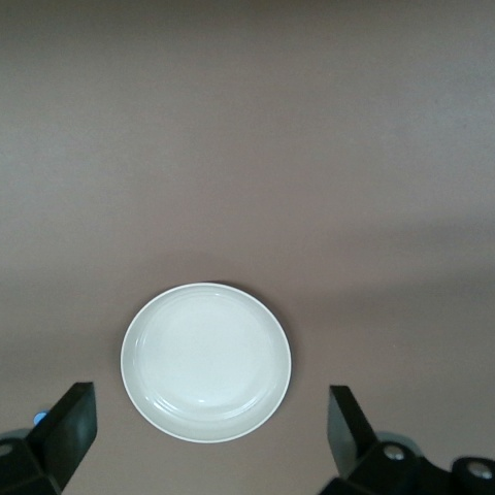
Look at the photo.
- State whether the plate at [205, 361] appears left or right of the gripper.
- left
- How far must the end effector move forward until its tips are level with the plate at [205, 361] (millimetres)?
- 304 mm
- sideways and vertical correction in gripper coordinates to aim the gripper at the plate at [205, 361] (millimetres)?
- left: 30 mm and down: 111 mm
